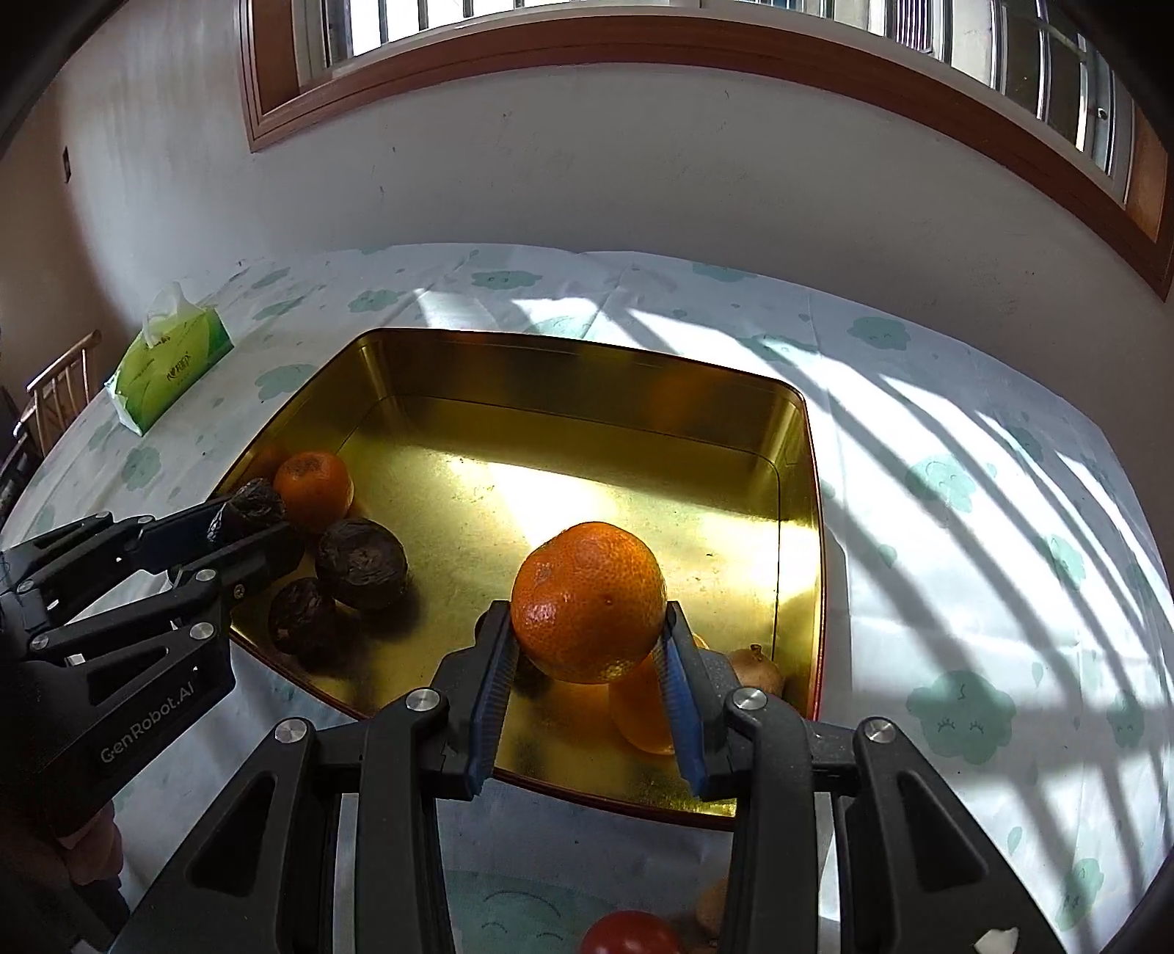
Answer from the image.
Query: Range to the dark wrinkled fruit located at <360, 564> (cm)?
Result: 15.6
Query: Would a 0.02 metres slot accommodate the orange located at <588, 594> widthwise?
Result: Nope.
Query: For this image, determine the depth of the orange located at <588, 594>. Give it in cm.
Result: 9.8
